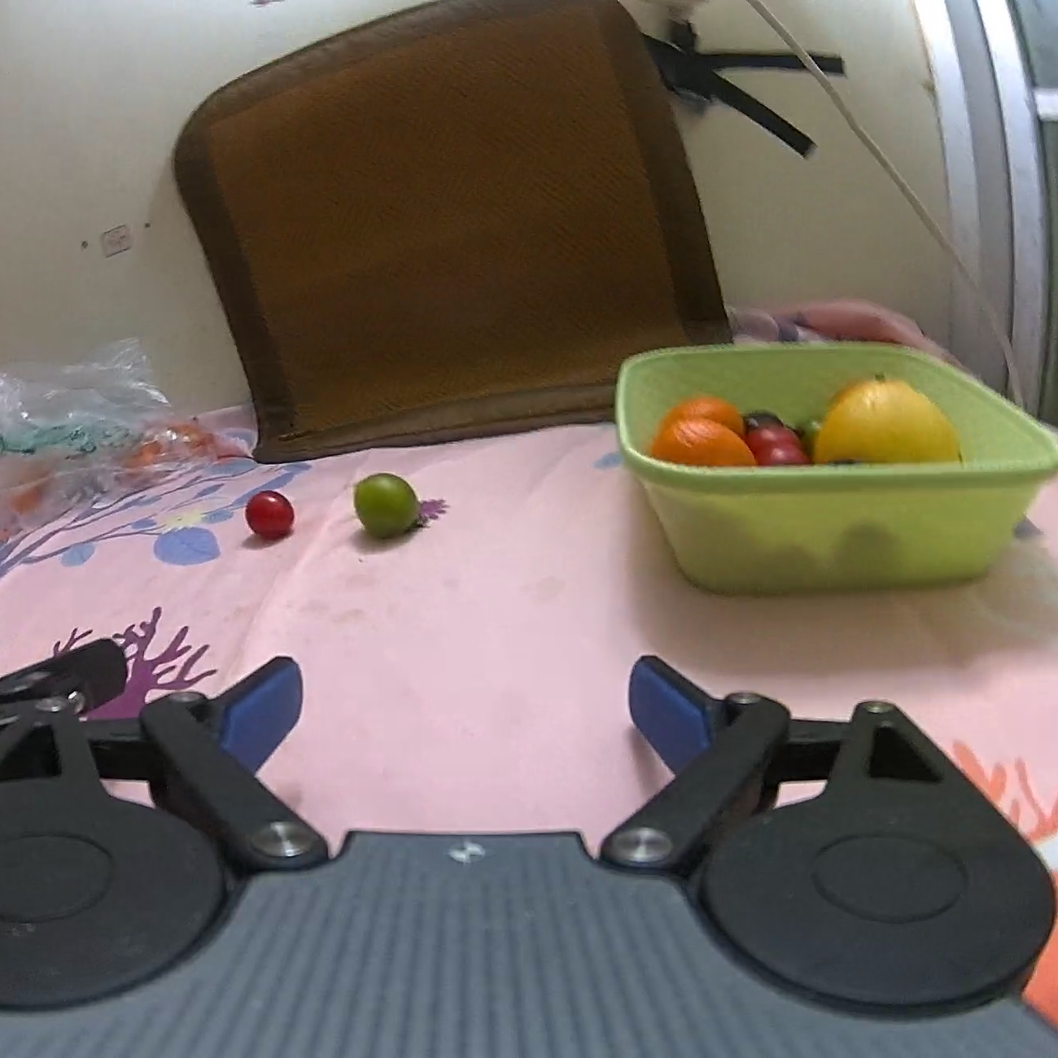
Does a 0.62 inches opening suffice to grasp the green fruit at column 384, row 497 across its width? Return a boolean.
false
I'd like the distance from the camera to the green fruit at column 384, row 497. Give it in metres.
0.277
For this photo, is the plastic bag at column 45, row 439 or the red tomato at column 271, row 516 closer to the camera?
red tomato
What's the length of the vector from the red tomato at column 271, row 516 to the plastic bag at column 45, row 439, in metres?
0.285
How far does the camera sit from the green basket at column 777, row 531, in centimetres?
16.8
